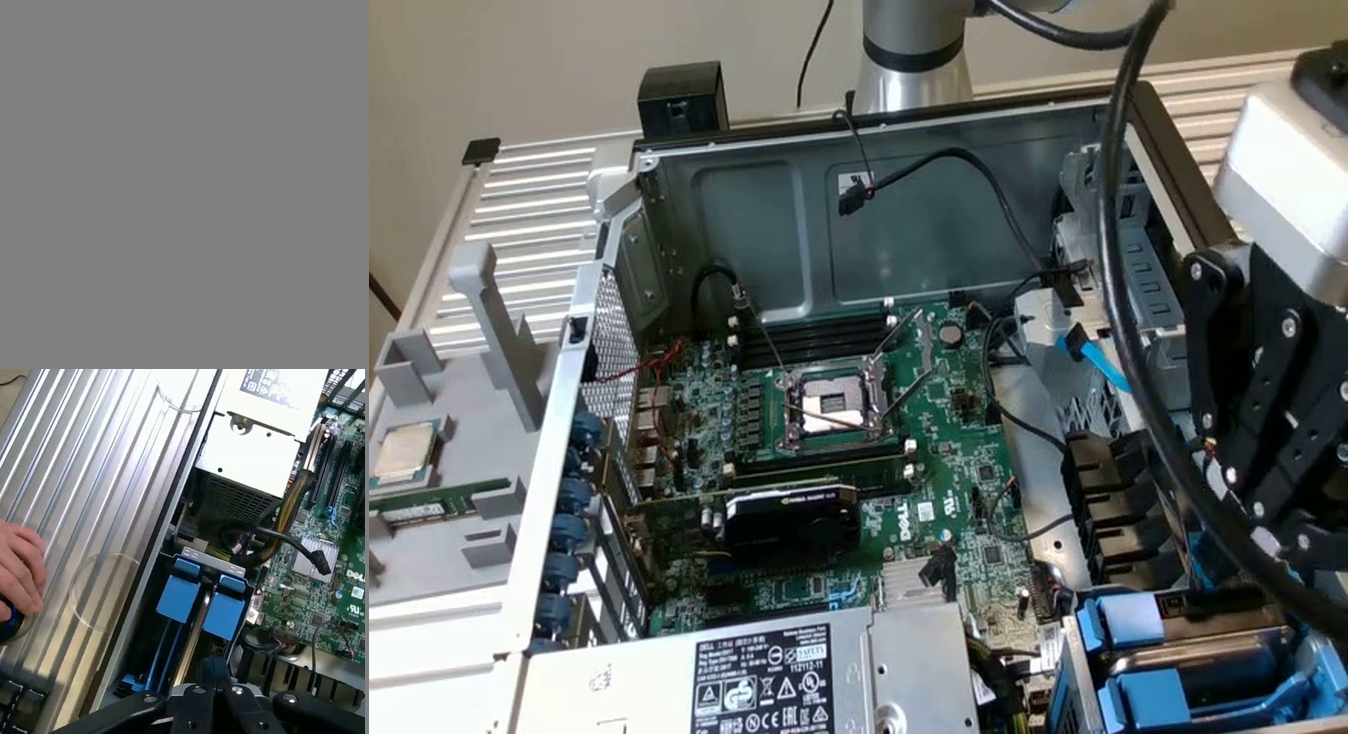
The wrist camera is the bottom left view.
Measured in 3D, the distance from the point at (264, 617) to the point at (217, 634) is 15 cm.
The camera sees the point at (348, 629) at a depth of 33 cm.
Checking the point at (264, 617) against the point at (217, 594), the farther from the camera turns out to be the point at (264, 617).
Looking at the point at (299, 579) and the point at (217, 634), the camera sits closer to the point at (217, 634).
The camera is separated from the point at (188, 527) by 22 cm.
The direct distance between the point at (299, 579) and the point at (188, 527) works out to 18 cm.
